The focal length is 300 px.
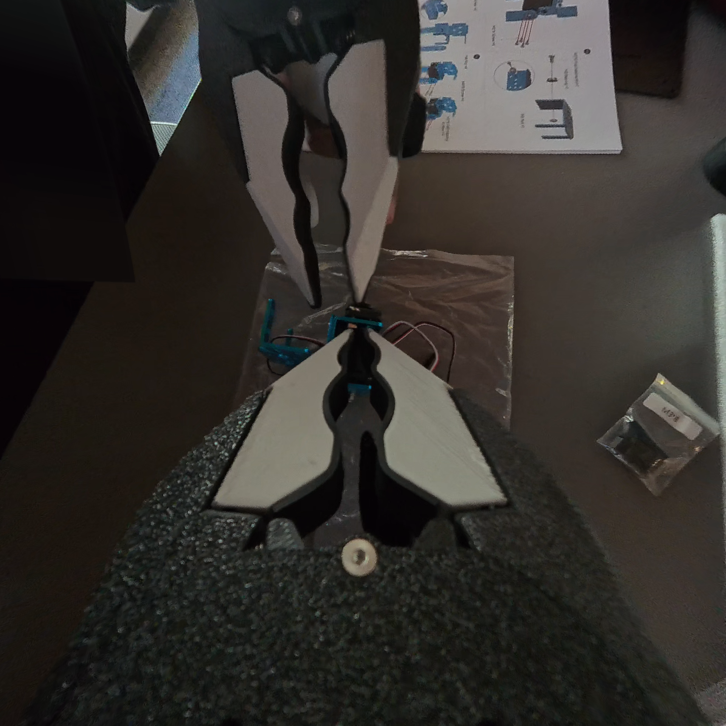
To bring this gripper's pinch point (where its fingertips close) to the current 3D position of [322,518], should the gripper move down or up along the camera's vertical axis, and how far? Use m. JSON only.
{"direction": "down", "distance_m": 0.053}

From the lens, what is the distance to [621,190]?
0.224 meters

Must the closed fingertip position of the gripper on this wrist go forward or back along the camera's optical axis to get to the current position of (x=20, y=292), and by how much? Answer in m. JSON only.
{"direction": "forward", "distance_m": 0.042}

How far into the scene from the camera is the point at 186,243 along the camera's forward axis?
0.788 ft

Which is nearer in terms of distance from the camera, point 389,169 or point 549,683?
point 549,683

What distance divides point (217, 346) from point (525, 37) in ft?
1.211

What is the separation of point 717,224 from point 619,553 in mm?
227

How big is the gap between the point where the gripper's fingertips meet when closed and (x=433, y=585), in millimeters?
116

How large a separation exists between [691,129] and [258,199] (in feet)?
1.082

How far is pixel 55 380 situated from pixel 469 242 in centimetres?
31.3

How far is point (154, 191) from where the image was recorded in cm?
25.5

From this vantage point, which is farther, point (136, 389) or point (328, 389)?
point (136, 389)

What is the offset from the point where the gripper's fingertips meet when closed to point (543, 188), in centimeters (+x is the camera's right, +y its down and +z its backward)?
(13.7, -11.7, -7.7)

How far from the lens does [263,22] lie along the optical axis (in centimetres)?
12.2

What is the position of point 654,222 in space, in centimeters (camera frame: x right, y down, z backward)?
(20.7, -9.9, -21.6)

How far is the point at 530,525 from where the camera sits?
60 mm

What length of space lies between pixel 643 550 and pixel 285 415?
0.688 feet

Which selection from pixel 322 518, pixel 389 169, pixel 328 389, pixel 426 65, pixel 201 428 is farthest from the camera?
pixel 426 65

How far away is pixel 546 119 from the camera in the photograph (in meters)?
0.245

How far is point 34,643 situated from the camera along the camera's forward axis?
174 mm

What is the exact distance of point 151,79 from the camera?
1.410 m

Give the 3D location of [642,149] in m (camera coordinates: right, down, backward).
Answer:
(0.213, -0.163, -0.232)

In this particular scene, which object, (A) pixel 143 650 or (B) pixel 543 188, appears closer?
(A) pixel 143 650

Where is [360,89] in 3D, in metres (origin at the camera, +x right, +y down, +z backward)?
(-0.001, -0.111, -0.124)

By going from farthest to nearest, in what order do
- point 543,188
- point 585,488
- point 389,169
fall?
point 543,188
point 585,488
point 389,169

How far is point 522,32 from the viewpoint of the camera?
10.50 inches

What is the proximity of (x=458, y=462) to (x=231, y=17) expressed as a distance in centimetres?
18.7
